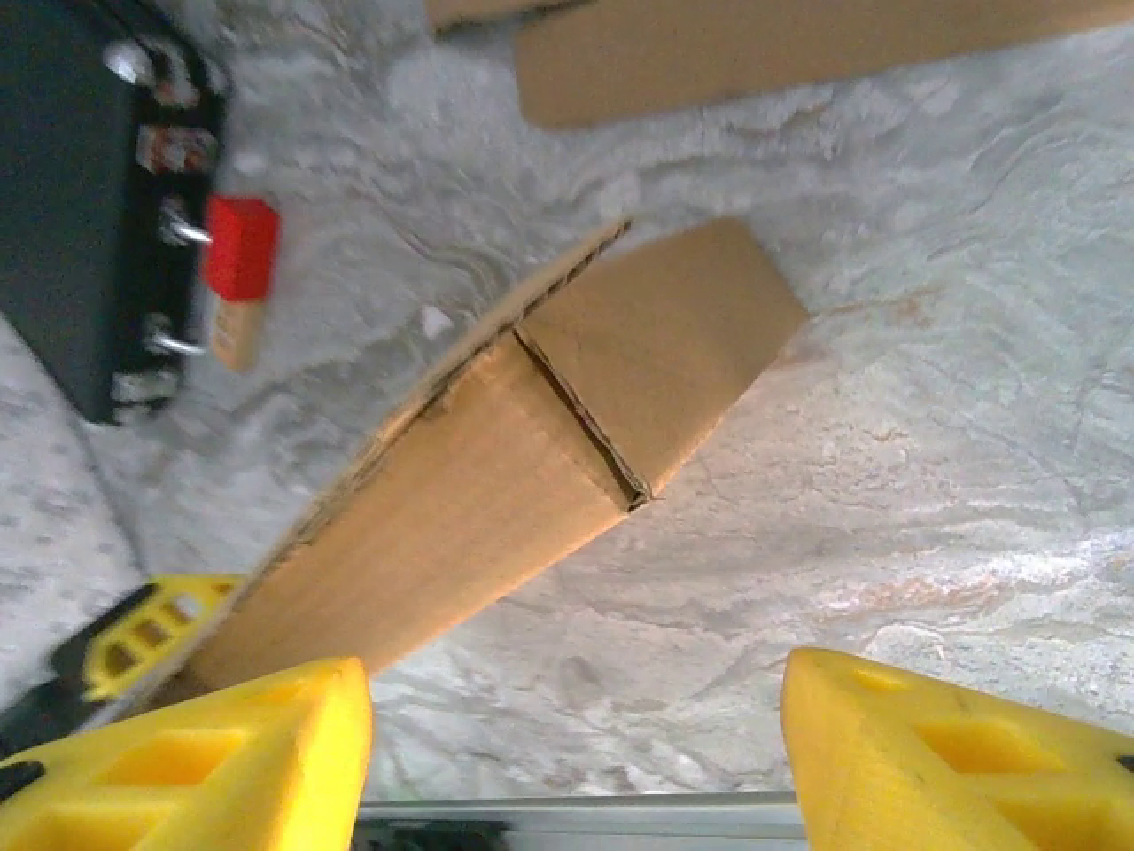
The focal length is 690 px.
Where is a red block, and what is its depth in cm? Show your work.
Location: (241, 226)
Opposite edges: (239, 300), (243, 198)
Size in the image = sqrt((243 - 239)^2 + (300 - 198)^2) = 102 px
Real size: about 6.5 cm
Distance from the camera = focal length * real size / size in the image = 690 * 6.5 / 102 = 44.0 cm
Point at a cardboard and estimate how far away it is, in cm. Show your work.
Location: (553, 424)
Opposite edges: (406, 405), (559, 558)
Size in the image = sqrt((559 - 406)^2 + (558 - 405)^2) = 216 px
Real size: about 4.8 cm
Distance from the camera = focal length * real size / size in the image = 690 * 4.8 / 216 = 15.3 cm
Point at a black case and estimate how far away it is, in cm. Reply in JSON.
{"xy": [112, 105], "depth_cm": 39.3}
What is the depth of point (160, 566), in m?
0.690
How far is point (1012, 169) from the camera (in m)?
0.221
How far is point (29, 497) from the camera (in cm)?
69.3
